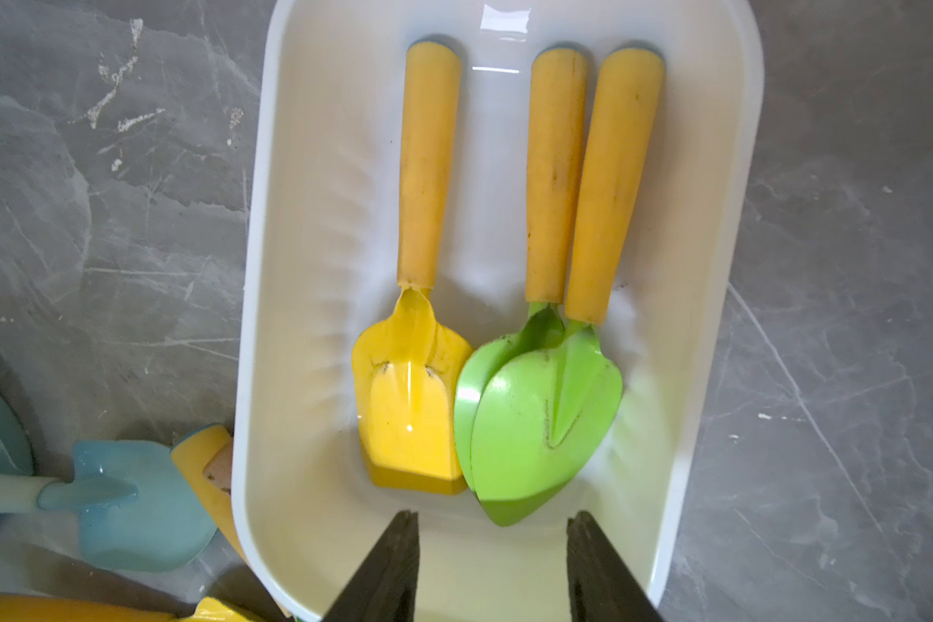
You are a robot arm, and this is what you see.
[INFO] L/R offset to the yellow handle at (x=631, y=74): 2.2 in to the right
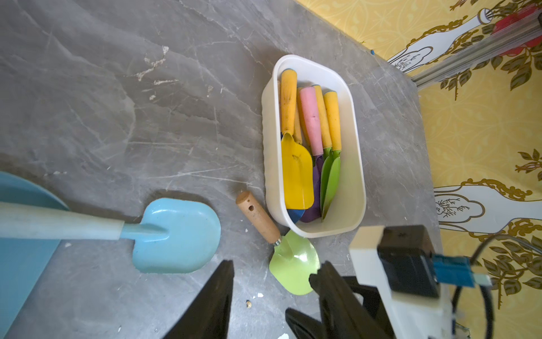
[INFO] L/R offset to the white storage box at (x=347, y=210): 4.9 in to the right
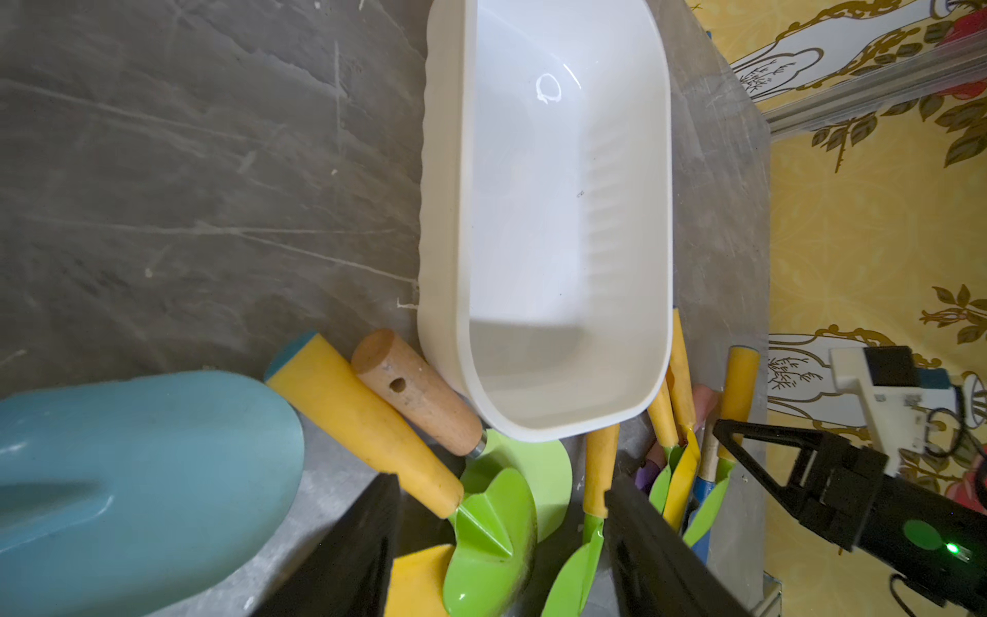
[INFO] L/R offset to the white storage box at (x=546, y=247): 1.5 in to the right
